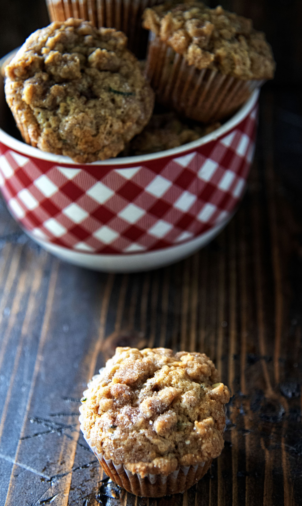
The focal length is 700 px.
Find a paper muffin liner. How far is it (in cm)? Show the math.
Location: (149, 480)
Opposite edges: (84, 437), (189, 487)
Span in the image = sqrt((189 - 84)^2 + (487 - 437)^2) = 116 px
Actual span: about 5.4 cm
Distance = focal length * actual span / span in the image = 700 * 5.4 / 116 = 32.6 cm
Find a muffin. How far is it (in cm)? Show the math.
Location: (78, 91)
Opposite edges: (17, 52), (140, 130)
Span in the image = sqrt((140 - 17)^2 + (130 - 52)^2) = 146 px
Actual span: about 7.4 cm
Distance = focal length * actual span / span in the image = 700 * 7.4 / 146 = 35.5 cm
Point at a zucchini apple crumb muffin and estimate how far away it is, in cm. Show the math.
Location: (154, 419)
Opposite edges: (141, 495), (168, 349)
Span in the image = sqrt((168 - 141)^2 + (495 - 349)^2) = 148 px
Actual span: about 6.8 cm
Distance = focal length * actual span / span in the image = 700 * 6.8 / 148 = 32.2 cm
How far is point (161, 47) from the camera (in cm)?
37.3
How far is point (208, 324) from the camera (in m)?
0.42
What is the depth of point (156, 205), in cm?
39.0
